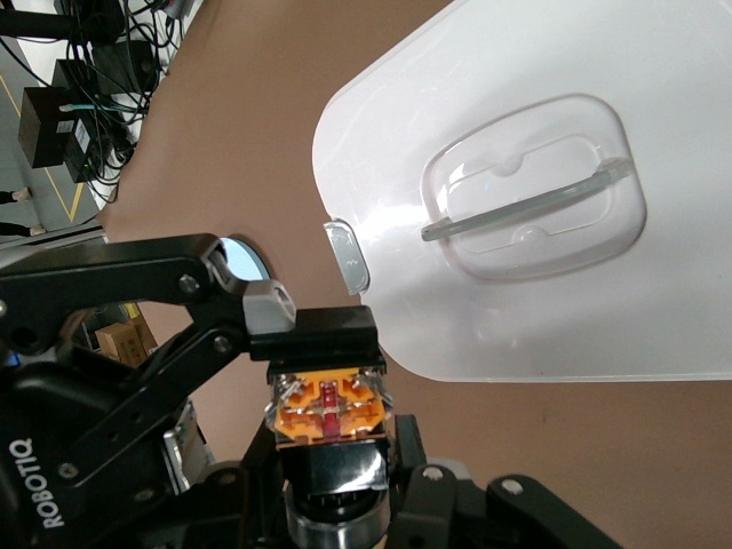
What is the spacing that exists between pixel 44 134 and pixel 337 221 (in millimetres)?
979

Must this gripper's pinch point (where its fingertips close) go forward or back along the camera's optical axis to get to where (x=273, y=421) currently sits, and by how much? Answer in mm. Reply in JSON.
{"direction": "back", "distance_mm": 35}

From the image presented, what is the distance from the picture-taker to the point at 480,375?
326mm

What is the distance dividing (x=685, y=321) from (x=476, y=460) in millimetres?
395

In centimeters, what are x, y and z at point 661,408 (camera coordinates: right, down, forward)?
(26.0, 11.8, 38.8)

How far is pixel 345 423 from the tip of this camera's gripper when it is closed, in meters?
0.040

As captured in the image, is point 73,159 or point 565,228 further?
point 73,159

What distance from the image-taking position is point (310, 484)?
0.127 m

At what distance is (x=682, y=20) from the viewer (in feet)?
0.618

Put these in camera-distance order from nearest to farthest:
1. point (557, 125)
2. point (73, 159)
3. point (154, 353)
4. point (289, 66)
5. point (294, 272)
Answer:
point (154, 353), point (557, 125), point (289, 66), point (294, 272), point (73, 159)

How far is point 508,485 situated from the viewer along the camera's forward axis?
0.351ft

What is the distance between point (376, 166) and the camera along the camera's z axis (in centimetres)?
32.0

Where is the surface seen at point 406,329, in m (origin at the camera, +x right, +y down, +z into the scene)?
(0.030, 0.043, 0.354)

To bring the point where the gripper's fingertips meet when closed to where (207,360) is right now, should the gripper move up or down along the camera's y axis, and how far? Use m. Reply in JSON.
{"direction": "up", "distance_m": 0.032}

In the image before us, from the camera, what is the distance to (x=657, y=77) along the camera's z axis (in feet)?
0.656

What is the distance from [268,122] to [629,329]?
0.527 m

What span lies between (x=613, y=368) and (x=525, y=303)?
2.47 inches

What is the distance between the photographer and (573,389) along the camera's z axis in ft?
1.444

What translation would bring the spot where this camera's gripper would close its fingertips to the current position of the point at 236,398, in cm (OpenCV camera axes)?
(-28.5, 21.4, 82.4)

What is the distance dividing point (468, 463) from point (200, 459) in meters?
0.478

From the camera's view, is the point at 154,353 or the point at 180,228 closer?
the point at 154,353

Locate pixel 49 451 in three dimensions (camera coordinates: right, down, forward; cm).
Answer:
(-10.8, 5.9, 14.8)

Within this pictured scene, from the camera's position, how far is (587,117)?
0.737ft

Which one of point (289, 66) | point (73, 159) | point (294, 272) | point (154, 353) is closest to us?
point (154, 353)

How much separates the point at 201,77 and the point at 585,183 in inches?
25.66

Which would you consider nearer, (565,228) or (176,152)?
(565,228)

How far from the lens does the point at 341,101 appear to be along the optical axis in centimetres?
32.0
